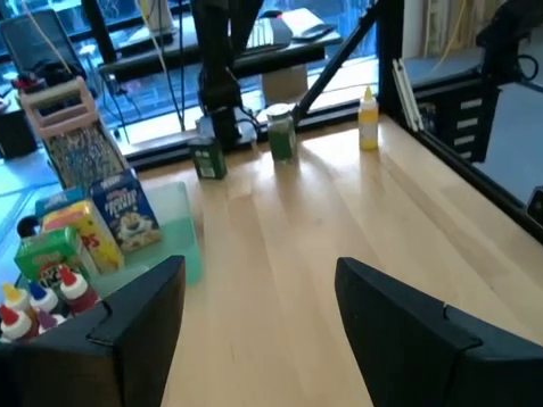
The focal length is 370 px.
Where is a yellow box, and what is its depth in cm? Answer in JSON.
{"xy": [79, 216], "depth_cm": 49.7}
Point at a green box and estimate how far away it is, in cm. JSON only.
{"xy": [51, 249], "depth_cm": 46.4}
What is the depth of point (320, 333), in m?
0.416
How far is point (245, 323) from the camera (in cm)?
45.0
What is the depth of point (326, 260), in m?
0.503
